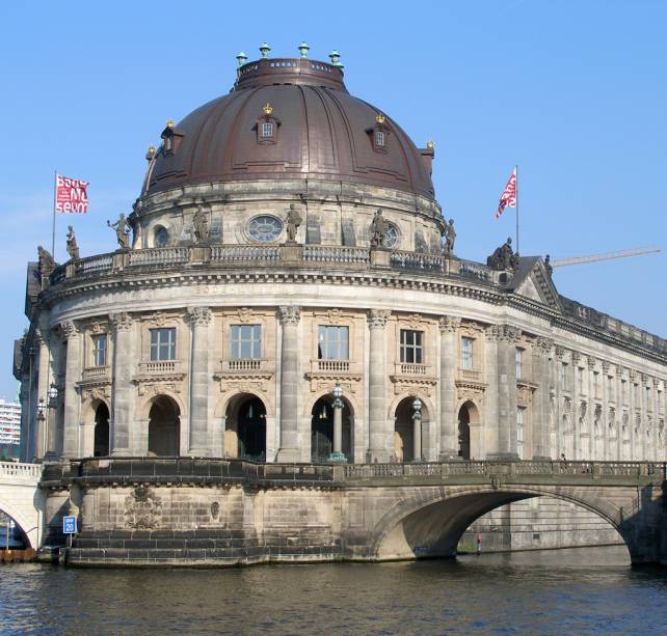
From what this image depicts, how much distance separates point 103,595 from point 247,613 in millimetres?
7307

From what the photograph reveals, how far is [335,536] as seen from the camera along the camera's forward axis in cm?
7238

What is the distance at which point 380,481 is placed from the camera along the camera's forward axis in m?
72.1

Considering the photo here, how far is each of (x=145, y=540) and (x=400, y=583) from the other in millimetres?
11713

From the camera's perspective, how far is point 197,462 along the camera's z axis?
6638 cm

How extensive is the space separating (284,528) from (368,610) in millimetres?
19020

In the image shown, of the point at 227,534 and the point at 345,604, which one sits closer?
the point at 345,604

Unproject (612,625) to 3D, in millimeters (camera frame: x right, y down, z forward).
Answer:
(9139, 10075, 49094)

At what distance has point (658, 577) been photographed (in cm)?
6338

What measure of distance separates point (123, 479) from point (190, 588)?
10.2 m

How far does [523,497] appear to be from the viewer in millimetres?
73938

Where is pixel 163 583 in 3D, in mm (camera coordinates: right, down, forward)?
(-6671, 10444, 58844)

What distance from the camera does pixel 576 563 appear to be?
3083 inches

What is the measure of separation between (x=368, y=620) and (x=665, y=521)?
22419 mm

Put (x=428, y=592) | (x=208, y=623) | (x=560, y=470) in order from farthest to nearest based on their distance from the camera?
(x=560, y=470), (x=428, y=592), (x=208, y=623)

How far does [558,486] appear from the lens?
69.0 m

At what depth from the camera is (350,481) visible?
72.6 metres

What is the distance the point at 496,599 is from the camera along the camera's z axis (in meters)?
56.4

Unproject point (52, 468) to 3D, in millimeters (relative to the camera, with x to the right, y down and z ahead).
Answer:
(-14195, 7609, 75688)

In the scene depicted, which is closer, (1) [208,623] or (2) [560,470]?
(1) [208,623]

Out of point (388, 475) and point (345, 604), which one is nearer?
point (345, 604)

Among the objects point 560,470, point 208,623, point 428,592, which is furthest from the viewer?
point 560,470

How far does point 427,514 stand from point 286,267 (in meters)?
15.3
